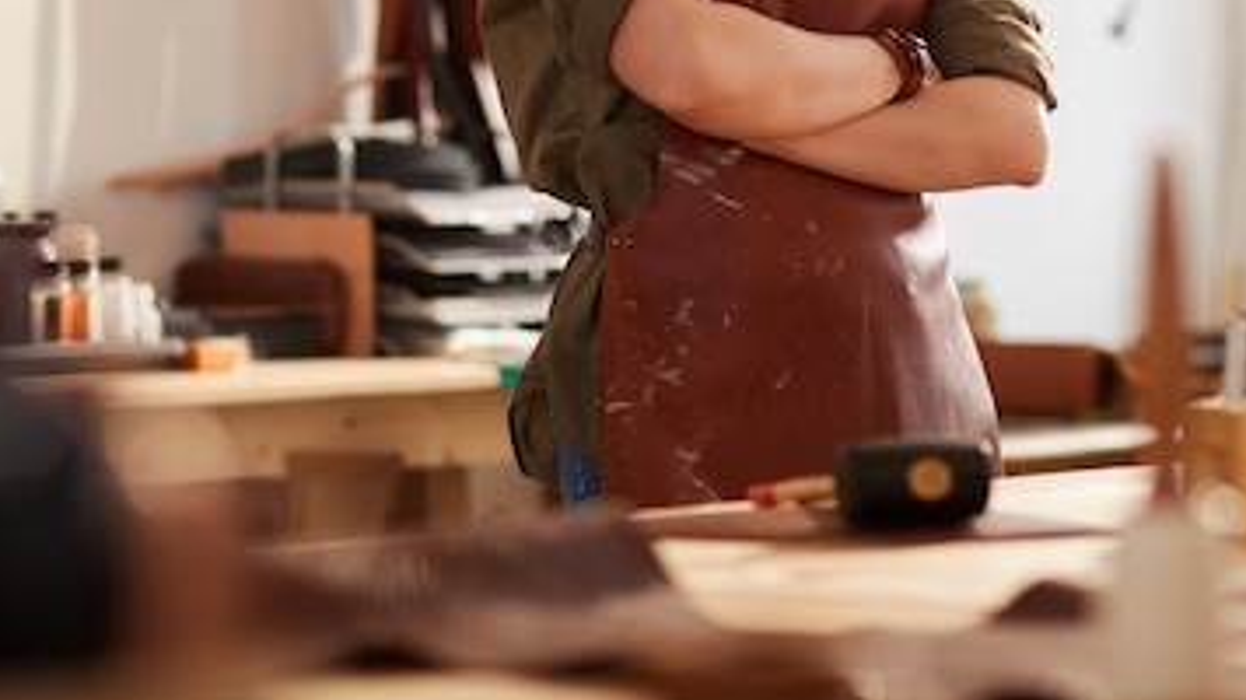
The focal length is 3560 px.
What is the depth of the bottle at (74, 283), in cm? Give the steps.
Opposite edges: (76, 224), (76, 342)
Real size ≈ 13.4 cm
Size in the image = 342 - 224 = 118 px
Depth = focal length · real size / size in the image = 3560 · 13.4 / 118 = 404.3 cm
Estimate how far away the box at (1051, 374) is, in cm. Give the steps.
Opposite edges: (987, 378), (1123, 378)
Real size ≈ 17.8 cm
Size in the image = 1123 - 987 = 136 px
Depth = focal length · real size / size in the image = 3560 · 17.8 / 136 = 465.9 cm
